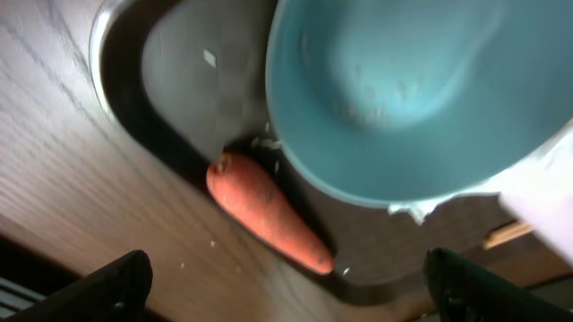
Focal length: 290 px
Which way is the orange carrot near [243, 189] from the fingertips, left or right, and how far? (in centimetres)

My estimate is 2.1 cm to the left.

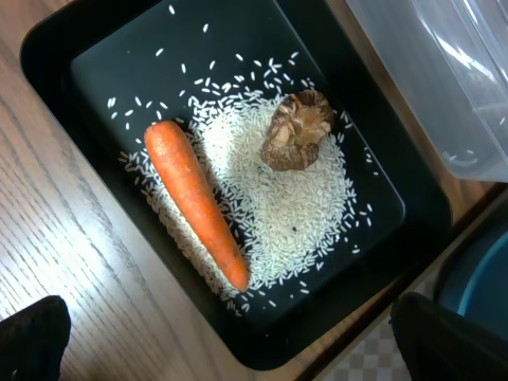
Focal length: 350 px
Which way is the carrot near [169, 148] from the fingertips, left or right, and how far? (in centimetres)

My estimate is 4.1 cm to the left.

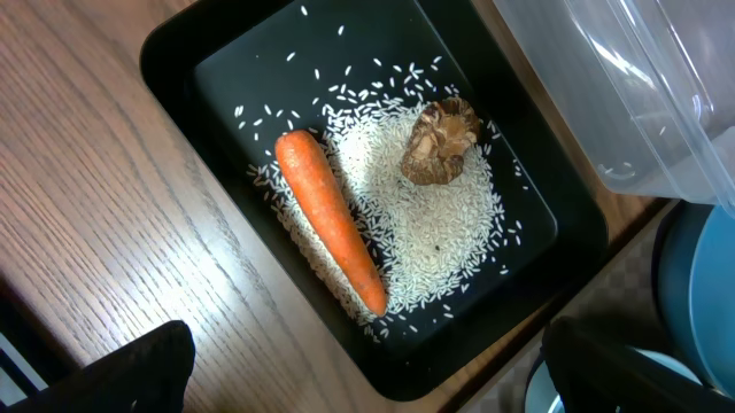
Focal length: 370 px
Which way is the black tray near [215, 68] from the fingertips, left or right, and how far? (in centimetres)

My estimate is 10.2 cm to the left.

